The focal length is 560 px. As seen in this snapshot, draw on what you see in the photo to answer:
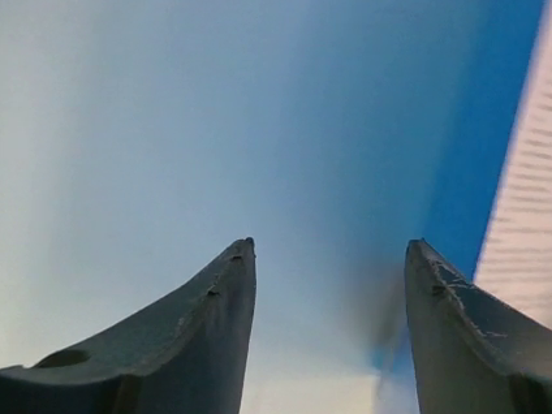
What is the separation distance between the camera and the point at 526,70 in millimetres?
333

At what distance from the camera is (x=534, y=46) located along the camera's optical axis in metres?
0.332

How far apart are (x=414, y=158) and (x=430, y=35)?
75 mm

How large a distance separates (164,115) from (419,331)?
17.7 centimetres

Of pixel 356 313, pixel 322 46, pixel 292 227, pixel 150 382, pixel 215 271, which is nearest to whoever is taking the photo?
pixel 150 382

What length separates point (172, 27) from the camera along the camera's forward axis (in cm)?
24.7

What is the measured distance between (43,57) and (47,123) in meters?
0.027

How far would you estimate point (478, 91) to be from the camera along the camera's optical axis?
343 mm

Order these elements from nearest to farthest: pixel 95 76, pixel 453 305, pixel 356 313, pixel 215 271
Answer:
pixel 453 305
pixel 215 271
pixel 95 76
pixel 356 313

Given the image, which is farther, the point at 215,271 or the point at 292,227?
the point at 292,227

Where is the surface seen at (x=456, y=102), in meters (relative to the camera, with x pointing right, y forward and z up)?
(0.113, 0.339, 0.066)

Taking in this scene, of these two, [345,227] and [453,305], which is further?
[345,227]

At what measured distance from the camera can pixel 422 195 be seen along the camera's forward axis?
36.0cm

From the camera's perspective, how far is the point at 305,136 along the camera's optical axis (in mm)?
301

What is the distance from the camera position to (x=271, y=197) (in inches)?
12.14

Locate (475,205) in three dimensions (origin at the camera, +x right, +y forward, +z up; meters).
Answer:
(0.129, 0.349, 0.001)

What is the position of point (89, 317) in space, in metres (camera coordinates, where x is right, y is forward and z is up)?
(-0.091, 0.290, -0.054)

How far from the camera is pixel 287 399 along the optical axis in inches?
15.11

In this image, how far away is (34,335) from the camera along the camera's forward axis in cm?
28.1

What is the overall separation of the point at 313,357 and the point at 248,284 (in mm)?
256

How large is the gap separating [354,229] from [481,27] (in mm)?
145

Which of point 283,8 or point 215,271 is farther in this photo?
point 283,8

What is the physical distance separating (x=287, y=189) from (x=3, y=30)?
0.153 m
